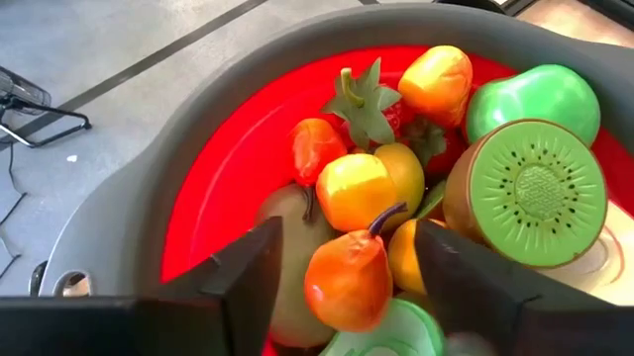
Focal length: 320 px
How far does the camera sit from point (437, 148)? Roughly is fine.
15 cm
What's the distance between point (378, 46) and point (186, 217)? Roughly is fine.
11 cm
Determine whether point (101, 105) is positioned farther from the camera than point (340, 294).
Yep
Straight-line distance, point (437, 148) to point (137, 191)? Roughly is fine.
13 cm
